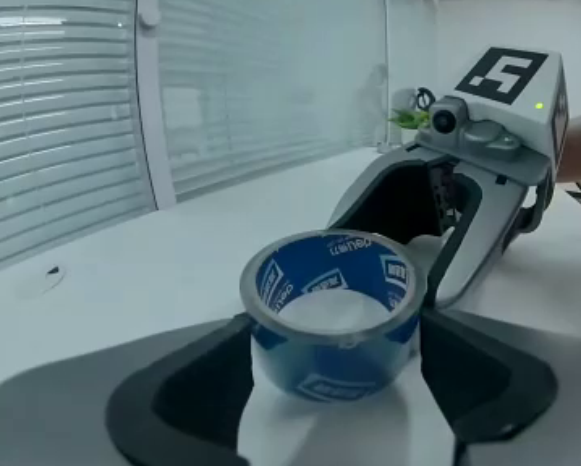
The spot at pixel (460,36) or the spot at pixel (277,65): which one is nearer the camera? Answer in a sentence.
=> Of the spot at pixel (460,36) and the spot at pixel (277,65), the camera is closer to the spot at pixel (277,65).
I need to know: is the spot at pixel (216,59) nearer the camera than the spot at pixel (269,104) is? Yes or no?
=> Yes
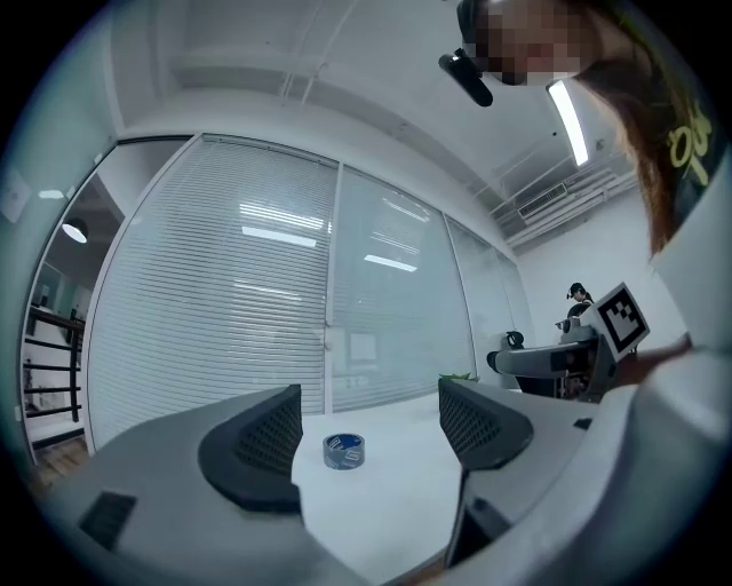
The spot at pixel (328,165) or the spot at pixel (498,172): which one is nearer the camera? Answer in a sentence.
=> Of the spot at pixel (328,165) and the spot at pixel (498,172), the camera is closer to the spot at pixel (328,165).
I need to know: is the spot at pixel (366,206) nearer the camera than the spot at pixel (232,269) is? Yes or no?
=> No
